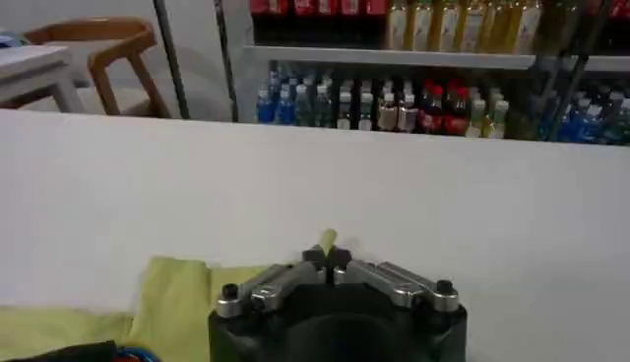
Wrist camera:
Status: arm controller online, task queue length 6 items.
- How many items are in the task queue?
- The task queue has 6 items.
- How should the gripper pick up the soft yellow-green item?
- Pinch a raised fold of the fabric gently and lift it slowly so it doesn't slip.
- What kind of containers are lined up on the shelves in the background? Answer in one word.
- Bottles
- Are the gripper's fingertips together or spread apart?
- Close together
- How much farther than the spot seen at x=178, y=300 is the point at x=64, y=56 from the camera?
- 0.606 metres
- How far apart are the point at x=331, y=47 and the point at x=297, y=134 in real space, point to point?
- 0.732 metres
